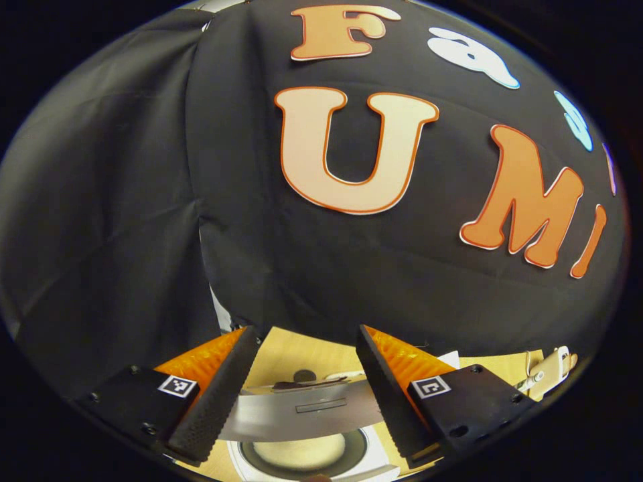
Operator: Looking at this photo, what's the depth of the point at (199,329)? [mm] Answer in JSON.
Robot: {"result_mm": 719}
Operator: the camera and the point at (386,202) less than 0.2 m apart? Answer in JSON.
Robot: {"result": false}
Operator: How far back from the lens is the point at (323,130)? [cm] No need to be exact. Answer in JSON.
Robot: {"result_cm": 38}
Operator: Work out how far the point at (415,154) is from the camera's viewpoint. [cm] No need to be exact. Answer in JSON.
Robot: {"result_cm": 33}
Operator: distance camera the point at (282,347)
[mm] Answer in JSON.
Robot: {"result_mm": 494}
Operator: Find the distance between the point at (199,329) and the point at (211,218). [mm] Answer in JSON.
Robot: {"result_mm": 543}
